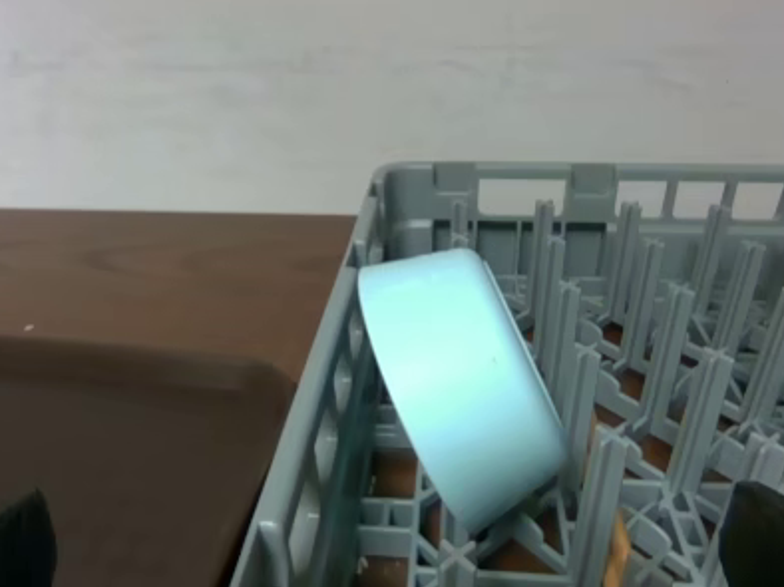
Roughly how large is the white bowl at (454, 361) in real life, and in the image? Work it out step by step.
Physical span ≈ 10.4 cm
Edge pixels: (405, 258), (518, 502)
Span in the image = √((518 − 405)² + (502 − 258)²) = 269 px
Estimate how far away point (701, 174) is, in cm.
43.3
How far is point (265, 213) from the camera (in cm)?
63.9
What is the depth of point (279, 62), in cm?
56.7
